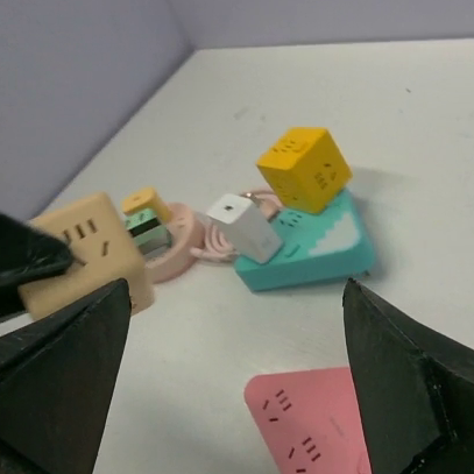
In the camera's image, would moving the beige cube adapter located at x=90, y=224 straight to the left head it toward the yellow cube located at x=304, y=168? no
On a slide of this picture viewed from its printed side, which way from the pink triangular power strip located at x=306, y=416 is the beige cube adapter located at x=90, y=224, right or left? left
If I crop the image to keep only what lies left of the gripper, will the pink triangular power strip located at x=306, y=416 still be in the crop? no
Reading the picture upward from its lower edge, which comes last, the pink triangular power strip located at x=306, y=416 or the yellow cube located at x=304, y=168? the yellow cube
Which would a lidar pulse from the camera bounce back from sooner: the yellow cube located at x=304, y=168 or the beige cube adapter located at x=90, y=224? the beige cube adapter
